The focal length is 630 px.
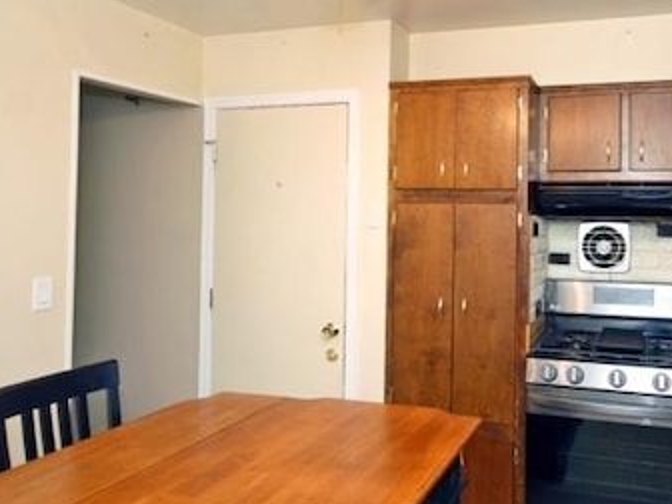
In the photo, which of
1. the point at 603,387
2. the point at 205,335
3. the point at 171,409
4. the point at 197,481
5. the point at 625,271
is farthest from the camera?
the point at 205,335

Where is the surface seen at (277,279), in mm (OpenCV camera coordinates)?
(-298, 146, 3489)

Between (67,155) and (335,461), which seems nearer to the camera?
(335,461)

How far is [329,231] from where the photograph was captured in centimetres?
335

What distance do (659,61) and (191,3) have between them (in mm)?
2266

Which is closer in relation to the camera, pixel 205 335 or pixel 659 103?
pixel 659 103

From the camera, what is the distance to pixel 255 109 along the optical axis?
3563mm

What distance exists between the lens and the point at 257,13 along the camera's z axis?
10.6 feet

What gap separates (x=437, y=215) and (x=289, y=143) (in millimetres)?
957

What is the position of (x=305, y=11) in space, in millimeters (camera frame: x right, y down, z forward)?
(-134, -1169, 3158)

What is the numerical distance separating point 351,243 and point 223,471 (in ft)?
6.13

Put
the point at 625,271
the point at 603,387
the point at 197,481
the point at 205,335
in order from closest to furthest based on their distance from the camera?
the point at 197,481 → the point at 603,387 → the point at 625,271 → the point at 205,335

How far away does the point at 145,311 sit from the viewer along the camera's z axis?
12.6ft

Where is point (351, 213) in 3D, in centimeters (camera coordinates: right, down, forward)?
(9, -20, 328)

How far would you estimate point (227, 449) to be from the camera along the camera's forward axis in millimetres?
1677

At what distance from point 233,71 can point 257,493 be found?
2.74 meters

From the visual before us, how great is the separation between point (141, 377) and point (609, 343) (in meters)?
2.59

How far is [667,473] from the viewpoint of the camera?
7.76 ft

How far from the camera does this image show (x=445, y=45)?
338cm

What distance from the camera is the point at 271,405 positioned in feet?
6.84

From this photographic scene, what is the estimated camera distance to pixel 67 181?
3043 mm

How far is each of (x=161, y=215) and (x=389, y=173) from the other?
1412mm

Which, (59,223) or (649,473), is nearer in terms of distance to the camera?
(649,473)
